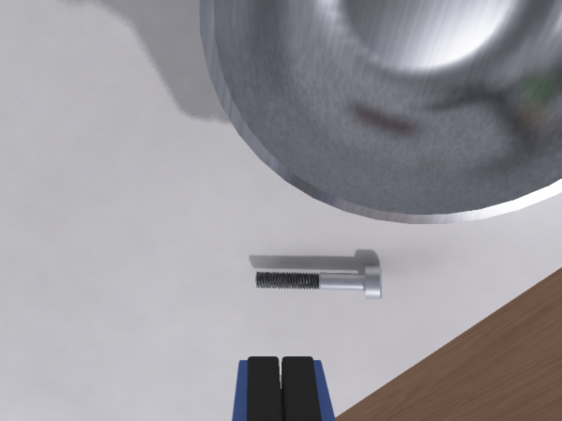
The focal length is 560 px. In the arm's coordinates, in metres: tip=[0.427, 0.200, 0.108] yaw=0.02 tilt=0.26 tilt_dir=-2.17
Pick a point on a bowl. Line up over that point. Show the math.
Bowl: at (394, 85)
Spot straight below the gripper: (302, 204)
Error right in the picture ≈ 0.021 m
Error up in the picture ≈ 0.046 m
Picture right, in the arm's axes = (cos(yaw), sin(yaw)) = (cos(0.02), sin(0.02)) = (1.000, 0.020)
Picture up, in the arm's axes = (-sin(yaw), cos(yaw)) = (-0.020, 1.000)
Move = error right * picture right + error up * picture up = 0.021 * (1.000, 0.020) + 0.046 * (-0.020, 1.000) = (0.020, 0.046) m
New position = tip + move = (0.427, 0.200) + (0.020, 0.046) = (0.447, 0.246) m
Distance to move = sqrt(0.020^2 + 0.046^2) = 0.050 m
Lined up before the move (within 0.02 m)? 0.050 >= 0.02, so no
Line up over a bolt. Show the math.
Bolt: at (326, 281)
Spot straight below the gripper: (302, 204)
Error right in the picture ≈ 0.009 m
Error up in the picture ≈ -0.025 m
Picture right, in the arm's axes = (cos(yaw), sin(yaw)) = (cos(0.02), sin(0.02)) = (1.000, 0.020)
Picture up, in the arm's axes = (-sin(yaw), cos(yaw)) = (-0.020, 1.000)
Move = error right * picture right + error up * picture up = 0.009 * (1.000, 0.020) + (-0.025) * (-0.020, 1.000) = (0.009, -0.025) m
New position = tip + move = (0.427, 0.200) + (0.009, -0.025) = (0.436, 0.175) m
Distance to move = sqrt(0.009^2 + (-0.025)^2) = 0.027 m
Lined up before the move (within 0.02 m)? 0.027 >= 0.02, so no
